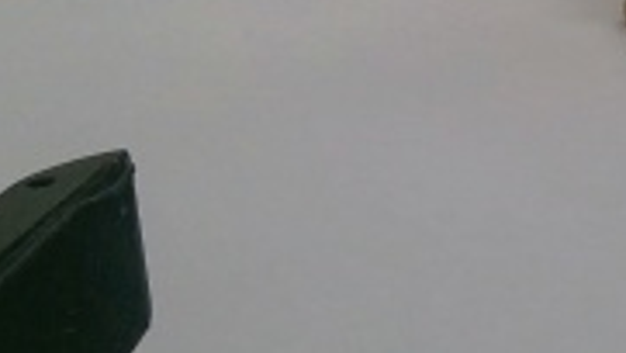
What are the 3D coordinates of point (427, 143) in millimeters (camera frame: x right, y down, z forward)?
(48, -14, 311)

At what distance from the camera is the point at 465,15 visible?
0.44 m

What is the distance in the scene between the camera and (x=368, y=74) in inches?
14.23

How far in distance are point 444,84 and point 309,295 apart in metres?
0.17

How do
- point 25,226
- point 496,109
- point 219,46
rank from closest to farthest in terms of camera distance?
point 25,226, point 496,109, point 219,46

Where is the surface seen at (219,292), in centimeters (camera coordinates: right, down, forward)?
(-2.7, 3.4, 23.0)

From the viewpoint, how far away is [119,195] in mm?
95

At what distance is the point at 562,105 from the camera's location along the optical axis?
350mm

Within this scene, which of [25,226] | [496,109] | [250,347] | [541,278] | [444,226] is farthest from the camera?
[496,109]

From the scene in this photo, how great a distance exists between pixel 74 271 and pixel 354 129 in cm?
23.7

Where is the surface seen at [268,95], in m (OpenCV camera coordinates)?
(-0.018, -0.036, 0.335)

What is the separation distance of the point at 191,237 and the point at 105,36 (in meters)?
0.16

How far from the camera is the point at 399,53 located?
38.6 cm

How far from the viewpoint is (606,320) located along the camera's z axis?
0.23 metres

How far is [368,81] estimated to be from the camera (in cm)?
35.4

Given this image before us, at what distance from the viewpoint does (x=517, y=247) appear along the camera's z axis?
25.5cm

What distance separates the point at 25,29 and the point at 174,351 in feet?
0.71

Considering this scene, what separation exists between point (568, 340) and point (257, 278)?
9.7 centimetres

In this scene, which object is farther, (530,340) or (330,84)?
(330,84)

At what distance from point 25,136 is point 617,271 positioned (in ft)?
0.71

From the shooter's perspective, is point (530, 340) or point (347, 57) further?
point (347, 57)

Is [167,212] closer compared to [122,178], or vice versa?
[122,178]

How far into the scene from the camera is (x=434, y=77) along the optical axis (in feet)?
1.19
